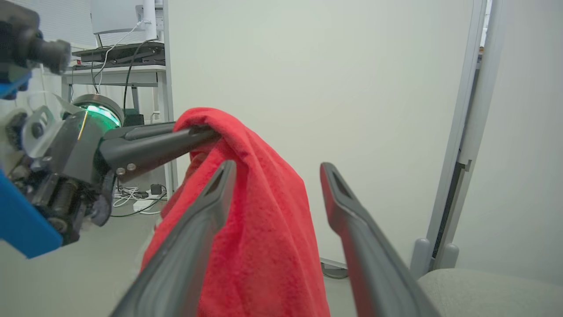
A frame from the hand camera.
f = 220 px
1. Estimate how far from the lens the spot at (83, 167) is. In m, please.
Approx. 0.112 m
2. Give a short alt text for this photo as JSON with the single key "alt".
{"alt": "A robot gripper holding up a hanging red cloth in front of a pale partition"}
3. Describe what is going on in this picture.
A dark robot gripper on the left is holding up a piece of red fabric, which hangs down in front of a plain pale partition. Two more gripper fingers, blurry and close to the camera, reach in from the bottom. Behind on the left is a table with equipment and loose cables.
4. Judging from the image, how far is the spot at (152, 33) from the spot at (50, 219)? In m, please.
Approx. 1.253 m
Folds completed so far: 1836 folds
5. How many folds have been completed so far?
1836 folds
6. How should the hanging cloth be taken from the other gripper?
Pinch a free part of the fabric firmly before the other gripper lets go, so it doesn't fall.
